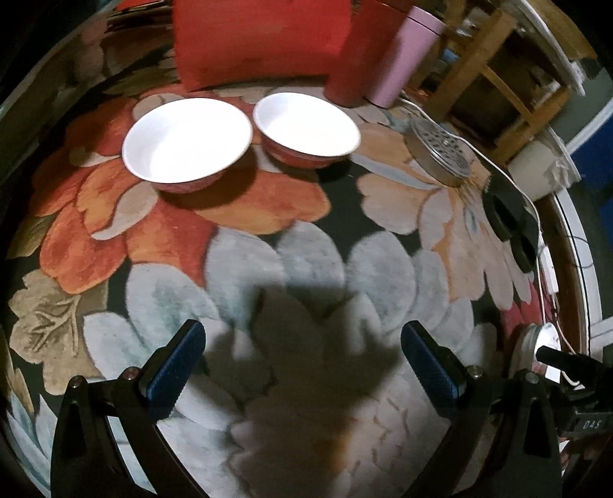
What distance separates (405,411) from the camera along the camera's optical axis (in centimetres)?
17.5

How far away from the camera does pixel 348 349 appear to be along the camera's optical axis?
7.30 inches

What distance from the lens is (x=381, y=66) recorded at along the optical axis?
0.960ft

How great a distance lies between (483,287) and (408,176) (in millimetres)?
196

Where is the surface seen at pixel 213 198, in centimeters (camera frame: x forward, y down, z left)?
(20.1, -5.2, 8.5)

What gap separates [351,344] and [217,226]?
0.153 m

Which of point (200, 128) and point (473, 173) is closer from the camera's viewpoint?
point (200, 128)

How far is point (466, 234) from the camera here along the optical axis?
296mm

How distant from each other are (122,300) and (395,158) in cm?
36.8

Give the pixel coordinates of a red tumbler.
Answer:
[363, 58]

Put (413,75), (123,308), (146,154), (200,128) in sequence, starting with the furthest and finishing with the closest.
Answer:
(413,75), (200,128), (146,154), (123,308)

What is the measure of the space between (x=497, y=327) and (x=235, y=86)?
0.532 meters

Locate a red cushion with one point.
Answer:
(260, 39)

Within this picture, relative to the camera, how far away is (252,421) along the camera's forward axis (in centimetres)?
14.2

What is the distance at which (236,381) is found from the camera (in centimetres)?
15.2

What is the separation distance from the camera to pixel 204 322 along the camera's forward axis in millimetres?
162

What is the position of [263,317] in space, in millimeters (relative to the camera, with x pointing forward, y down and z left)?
(177, 49, 33)

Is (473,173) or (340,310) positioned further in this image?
(473,173)

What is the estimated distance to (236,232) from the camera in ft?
0.643

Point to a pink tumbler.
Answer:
[406,58]
